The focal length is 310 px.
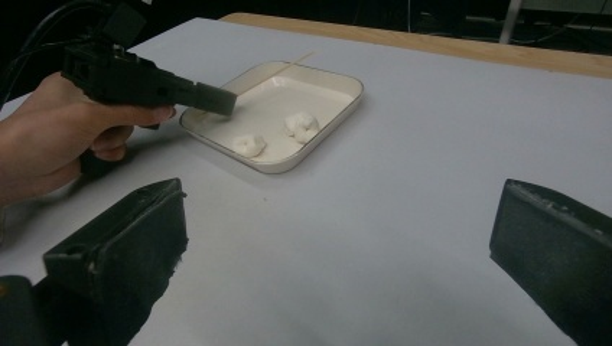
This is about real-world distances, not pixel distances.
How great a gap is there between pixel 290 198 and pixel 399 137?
112 millimetres

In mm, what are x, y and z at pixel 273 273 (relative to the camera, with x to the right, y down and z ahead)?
(-20, 64, 200)

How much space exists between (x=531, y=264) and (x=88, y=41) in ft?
1.033

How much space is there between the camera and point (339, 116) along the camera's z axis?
0.283 metres

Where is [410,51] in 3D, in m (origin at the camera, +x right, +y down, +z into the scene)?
(0.132, -0.153, 0.393)

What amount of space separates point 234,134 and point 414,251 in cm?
20.1

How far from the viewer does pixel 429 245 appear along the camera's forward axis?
198 millimetres

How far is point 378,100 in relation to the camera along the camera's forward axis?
0.324 m

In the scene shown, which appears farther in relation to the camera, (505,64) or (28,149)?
(505,64)

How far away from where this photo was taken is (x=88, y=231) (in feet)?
0.201

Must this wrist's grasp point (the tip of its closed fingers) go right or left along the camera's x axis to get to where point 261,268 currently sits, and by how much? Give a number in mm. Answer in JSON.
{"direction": "left", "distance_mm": 37}

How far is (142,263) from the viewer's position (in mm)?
67

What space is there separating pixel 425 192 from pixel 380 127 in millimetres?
86

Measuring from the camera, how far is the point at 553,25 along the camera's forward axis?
1.596m

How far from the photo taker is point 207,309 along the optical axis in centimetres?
18.9

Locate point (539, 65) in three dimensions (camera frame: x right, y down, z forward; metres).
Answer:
(0.260, -0.120, 0.347)

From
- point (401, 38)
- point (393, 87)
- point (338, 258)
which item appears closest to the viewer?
point (338, 258)

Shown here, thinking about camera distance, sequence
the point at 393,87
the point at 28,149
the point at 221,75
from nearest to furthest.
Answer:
1. the point at 28,149
2. the point at 393,87
3. the point at 221,75

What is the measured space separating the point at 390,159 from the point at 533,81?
0.182 meters

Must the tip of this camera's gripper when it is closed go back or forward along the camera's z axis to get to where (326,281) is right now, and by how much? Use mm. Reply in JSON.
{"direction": "forward", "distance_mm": 79}

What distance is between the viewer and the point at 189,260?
0.707 ft

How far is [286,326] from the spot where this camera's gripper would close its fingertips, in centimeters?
10.4

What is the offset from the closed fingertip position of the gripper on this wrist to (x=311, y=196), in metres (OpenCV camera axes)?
(-0.005, 0.012, 0.130)

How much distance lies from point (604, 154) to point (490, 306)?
160 mm

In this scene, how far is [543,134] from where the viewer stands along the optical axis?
0.253m

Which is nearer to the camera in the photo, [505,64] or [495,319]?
[495,319]

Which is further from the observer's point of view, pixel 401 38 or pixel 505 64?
pixel 401 38
